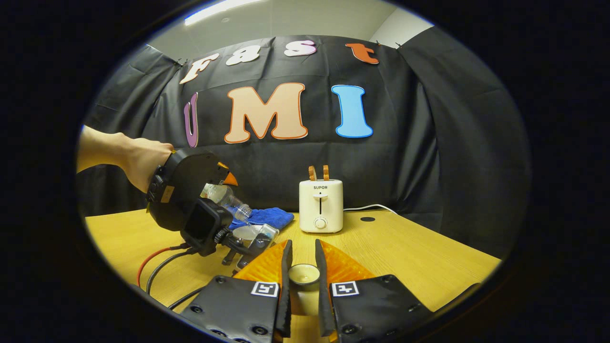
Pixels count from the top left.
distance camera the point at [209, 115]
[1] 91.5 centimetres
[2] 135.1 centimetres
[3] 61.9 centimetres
[3] 61.9 centimetres
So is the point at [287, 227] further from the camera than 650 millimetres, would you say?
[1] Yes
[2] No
[2] No
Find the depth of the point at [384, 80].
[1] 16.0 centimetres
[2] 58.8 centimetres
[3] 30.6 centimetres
[2] 58.8 centimetres
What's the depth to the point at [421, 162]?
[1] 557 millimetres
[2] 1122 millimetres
[1] 557 millimetres
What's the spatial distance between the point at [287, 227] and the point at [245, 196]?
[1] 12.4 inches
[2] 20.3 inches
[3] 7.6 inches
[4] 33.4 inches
[1] 12.4 inches
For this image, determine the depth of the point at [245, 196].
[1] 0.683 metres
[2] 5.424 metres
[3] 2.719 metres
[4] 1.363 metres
[1] 0.683 metres
